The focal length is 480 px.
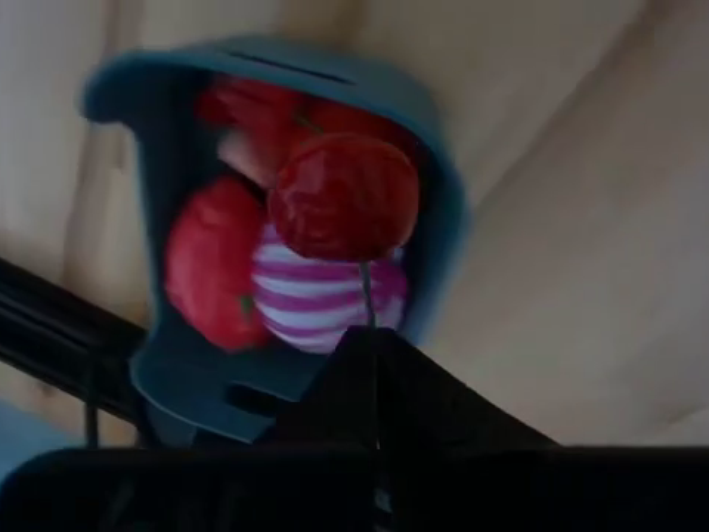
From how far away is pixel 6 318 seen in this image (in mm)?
267

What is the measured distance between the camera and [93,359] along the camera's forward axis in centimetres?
27.1

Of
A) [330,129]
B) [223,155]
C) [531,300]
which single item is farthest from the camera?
[531,300]

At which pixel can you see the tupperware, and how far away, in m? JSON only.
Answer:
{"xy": [435, 266], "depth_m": 0.155}

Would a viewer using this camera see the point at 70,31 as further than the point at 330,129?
Yes

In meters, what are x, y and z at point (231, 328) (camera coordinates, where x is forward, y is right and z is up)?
(0.183, -0.048, -0.024)

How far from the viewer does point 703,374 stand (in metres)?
0.209

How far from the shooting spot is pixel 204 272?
6.67 inches

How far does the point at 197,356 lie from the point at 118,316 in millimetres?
88

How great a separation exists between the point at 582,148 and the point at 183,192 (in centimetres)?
14.1

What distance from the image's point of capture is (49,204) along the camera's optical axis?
8.96 inches

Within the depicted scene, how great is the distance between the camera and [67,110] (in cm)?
19.2

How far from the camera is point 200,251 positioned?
166mm

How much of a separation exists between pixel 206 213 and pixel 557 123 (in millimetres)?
120

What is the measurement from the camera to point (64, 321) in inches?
10.16

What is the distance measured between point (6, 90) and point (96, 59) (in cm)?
5.1

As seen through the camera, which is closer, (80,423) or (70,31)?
(70,31)

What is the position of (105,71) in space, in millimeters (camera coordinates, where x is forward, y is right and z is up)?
(115, -62, 48)
